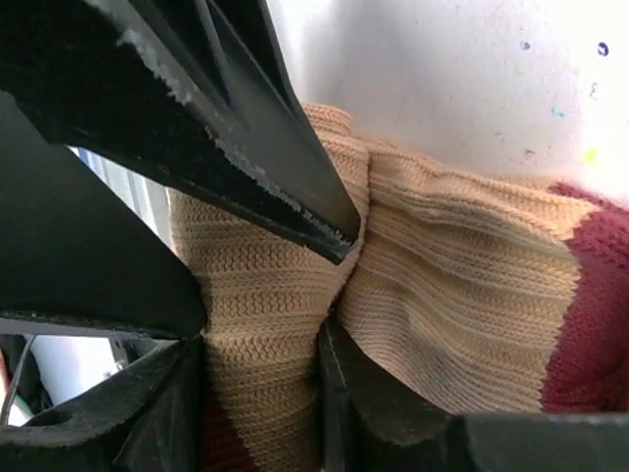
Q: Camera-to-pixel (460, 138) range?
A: About 0.11 metres from the camera.
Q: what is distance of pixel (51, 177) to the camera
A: About 0.10 metres.
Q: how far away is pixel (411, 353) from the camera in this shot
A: Roughly 0.12 metres from the viewpoint.
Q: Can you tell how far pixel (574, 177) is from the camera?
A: 0.10 metres.
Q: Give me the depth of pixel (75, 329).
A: Its depth is about 0.09 metres.
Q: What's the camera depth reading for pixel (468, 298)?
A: It's 0.11 metres away.
